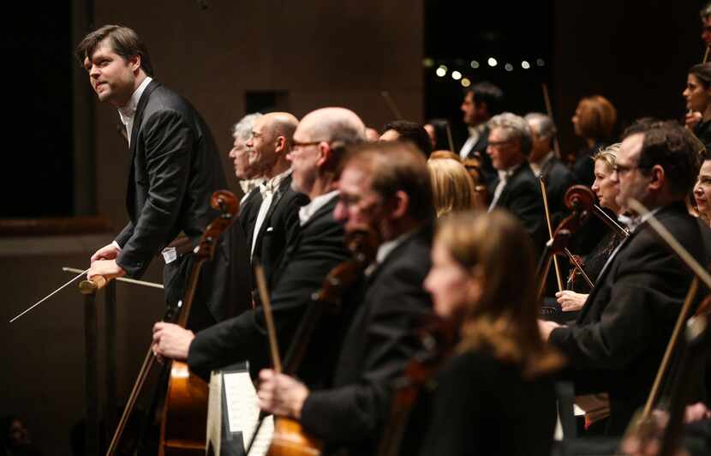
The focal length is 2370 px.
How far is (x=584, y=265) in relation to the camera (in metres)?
8.77

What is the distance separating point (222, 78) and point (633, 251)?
30.4ft

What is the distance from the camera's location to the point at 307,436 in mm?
5383

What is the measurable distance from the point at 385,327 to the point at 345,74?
37.0ft

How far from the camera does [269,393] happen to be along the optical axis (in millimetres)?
5238

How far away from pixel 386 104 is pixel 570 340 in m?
10.1

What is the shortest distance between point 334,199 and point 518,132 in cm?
690

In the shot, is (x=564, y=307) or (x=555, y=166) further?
(x=555, y=166)

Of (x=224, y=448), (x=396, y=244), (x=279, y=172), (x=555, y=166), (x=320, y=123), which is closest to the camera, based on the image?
(x=396, y=244)

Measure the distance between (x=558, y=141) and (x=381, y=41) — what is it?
3.06 m

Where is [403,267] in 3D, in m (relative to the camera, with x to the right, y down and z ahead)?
(0.10, 0.08, 4.82)

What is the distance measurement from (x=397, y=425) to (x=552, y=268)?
7.00m

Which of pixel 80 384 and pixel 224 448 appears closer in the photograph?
pixel 224 448

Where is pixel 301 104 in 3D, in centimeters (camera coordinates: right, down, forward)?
(-36, -81, 1551)

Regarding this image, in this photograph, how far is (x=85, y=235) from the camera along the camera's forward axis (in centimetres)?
1434

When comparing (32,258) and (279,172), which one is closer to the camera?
(279,172)

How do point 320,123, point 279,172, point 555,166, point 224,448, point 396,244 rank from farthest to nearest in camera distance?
point 555,166, point 279,172, point 224,448, point 320,123, point 396,244

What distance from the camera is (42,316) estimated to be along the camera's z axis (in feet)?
45.8

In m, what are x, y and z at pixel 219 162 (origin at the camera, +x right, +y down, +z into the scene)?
(-0.48, -0.23, 8.35)

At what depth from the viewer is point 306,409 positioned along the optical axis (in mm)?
5031

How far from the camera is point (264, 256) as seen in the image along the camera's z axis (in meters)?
7.94

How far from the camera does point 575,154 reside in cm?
1870

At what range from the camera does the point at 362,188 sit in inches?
201
